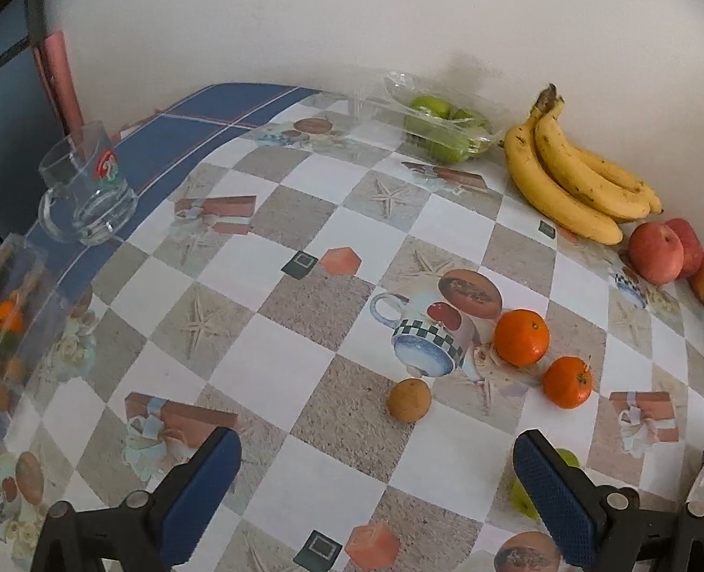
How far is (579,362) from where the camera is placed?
0.18m

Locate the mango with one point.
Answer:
(524, 494)

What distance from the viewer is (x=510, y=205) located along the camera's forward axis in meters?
0.31

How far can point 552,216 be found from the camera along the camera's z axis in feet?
0.97

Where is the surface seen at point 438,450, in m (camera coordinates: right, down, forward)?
(0.052, 0.100, 0.177)

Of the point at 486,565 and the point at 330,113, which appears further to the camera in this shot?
the point at 330,113

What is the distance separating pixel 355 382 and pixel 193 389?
111mm

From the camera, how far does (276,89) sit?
485 mm

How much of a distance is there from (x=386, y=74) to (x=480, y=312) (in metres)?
0.37

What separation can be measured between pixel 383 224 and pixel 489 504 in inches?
9.14

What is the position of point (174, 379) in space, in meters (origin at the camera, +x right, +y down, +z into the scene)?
(-0.125, 0.061, 0.199)

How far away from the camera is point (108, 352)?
0.686 ft

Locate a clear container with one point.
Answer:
(0, 331)

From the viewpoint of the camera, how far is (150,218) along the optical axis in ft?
0.97

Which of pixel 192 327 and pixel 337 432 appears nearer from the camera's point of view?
pixel 337 432

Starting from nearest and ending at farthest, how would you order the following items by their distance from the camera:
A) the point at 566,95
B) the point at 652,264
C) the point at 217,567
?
the point at 217,567 < the point at 652,264 < the point at 566,95

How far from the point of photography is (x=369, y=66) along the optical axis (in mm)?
418

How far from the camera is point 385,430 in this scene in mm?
185

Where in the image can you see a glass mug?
[89,187]

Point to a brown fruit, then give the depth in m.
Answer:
[409,399], 0.174 m

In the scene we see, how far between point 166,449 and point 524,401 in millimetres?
246
